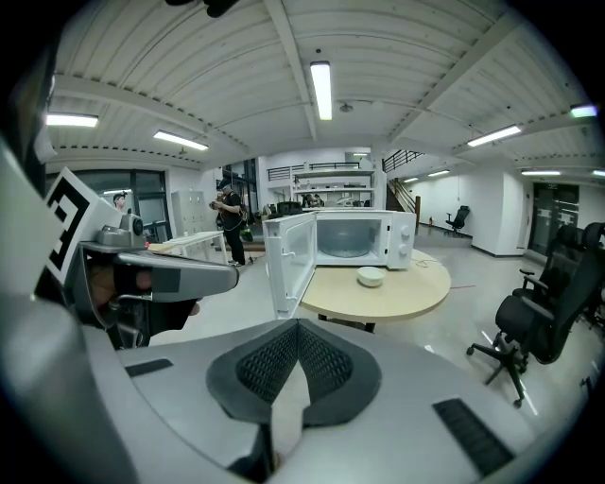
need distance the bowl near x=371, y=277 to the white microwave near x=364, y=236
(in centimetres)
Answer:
43.5
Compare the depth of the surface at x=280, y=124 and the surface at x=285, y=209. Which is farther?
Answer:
surface at x=280, y=124
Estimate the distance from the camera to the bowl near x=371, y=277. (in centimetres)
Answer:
45.4
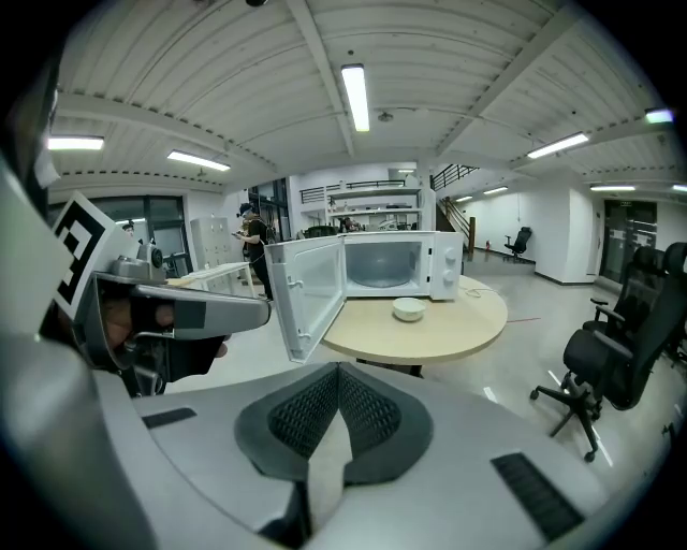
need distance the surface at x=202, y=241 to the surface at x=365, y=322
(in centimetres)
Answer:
426.1
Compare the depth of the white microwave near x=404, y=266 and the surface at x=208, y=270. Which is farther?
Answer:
surface at x=208, y=270
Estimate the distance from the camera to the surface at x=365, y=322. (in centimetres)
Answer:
48.7
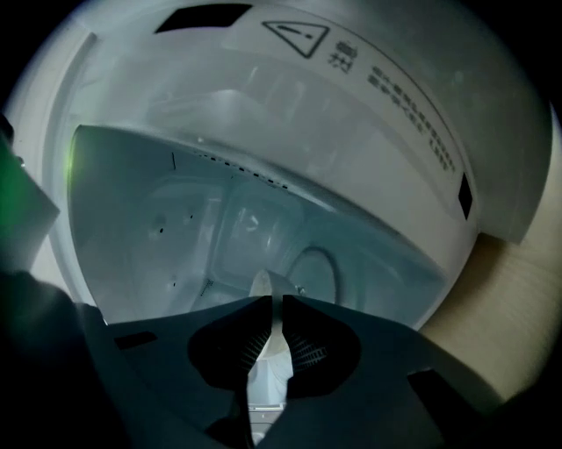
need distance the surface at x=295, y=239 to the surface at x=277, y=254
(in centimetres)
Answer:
5.8
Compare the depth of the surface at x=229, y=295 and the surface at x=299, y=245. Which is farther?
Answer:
surface at x=229, y=295
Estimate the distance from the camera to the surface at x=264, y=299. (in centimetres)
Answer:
9.5
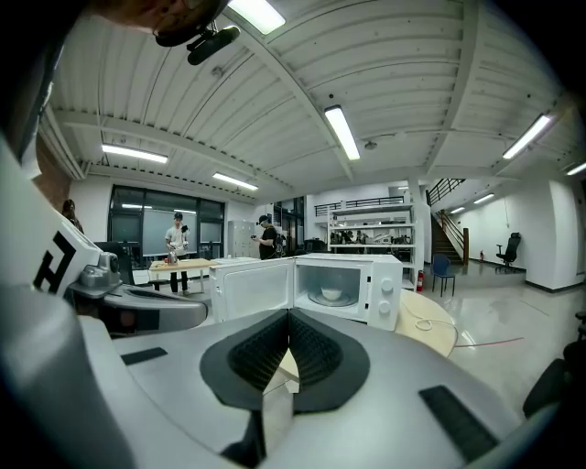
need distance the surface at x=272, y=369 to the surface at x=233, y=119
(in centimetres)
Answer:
255.5
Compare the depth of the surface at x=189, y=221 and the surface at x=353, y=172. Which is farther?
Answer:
surface at x=189, y=221
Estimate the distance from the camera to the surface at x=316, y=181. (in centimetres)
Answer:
386.3
